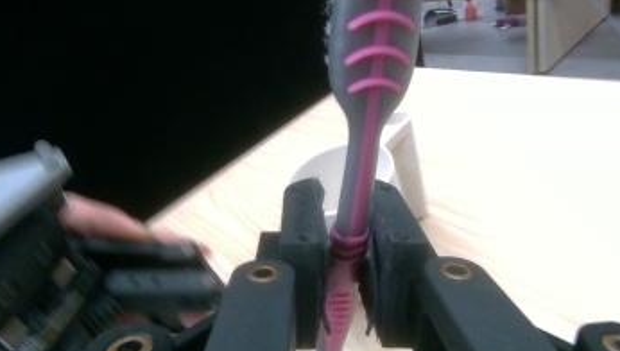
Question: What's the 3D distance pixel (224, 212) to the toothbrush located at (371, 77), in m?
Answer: ~0.385 meters

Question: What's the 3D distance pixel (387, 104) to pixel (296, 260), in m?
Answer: ~0.036 meters

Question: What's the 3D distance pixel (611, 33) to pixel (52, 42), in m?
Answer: ~2.043 meters

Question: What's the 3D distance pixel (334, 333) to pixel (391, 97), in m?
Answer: ~0.062 meters

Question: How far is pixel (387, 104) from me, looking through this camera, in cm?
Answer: Close to 7.7 centimeters.

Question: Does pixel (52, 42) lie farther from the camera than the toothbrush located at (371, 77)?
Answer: yes

